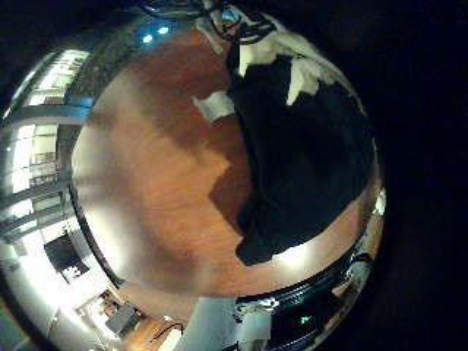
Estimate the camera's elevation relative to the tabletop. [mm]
Around 137 mm.
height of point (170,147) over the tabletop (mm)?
Around 0 mm.
